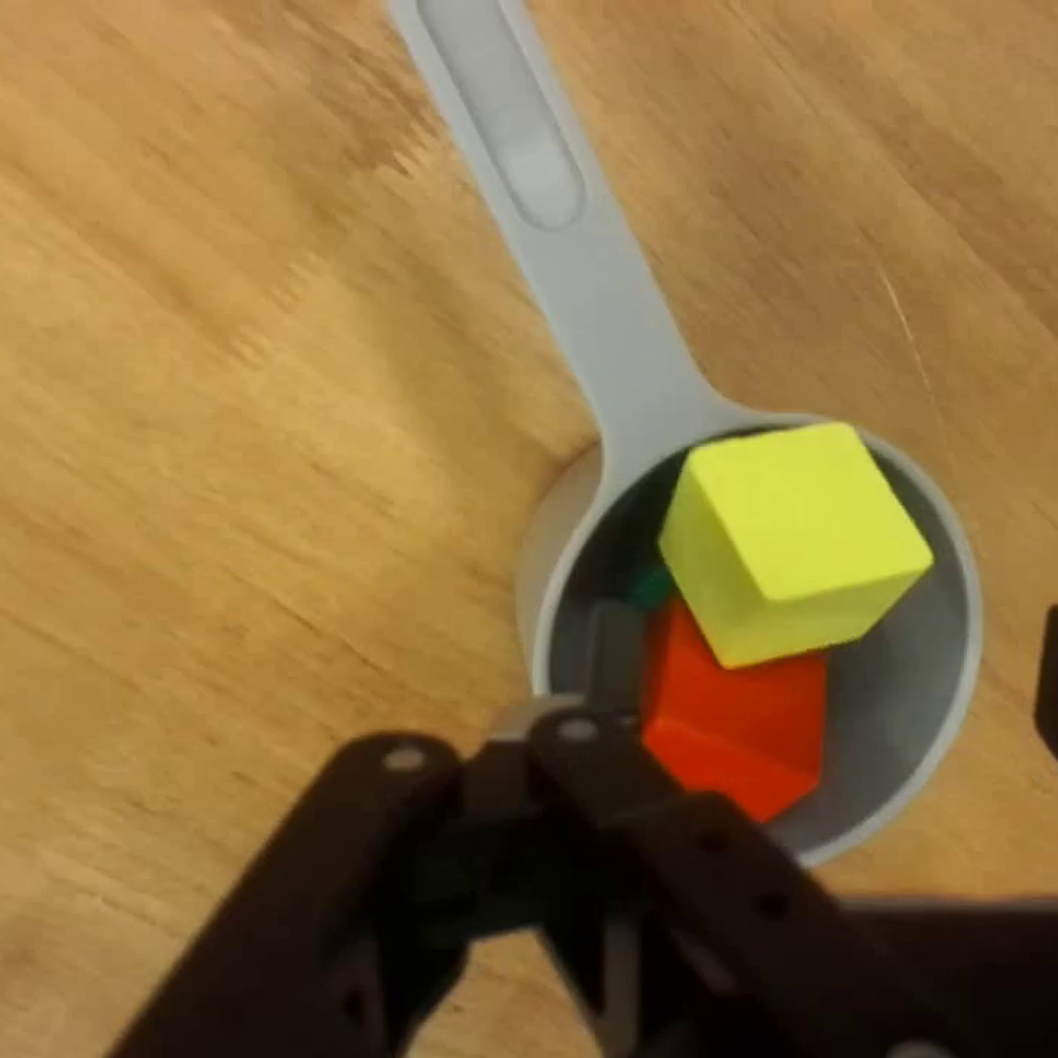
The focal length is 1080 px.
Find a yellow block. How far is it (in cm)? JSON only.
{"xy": [795, 548], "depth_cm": 17.0}
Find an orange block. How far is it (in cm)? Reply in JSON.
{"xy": [731, 717], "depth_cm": 18.9}
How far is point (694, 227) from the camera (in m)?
0.232
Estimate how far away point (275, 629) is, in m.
0.224
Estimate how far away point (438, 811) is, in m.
0.108
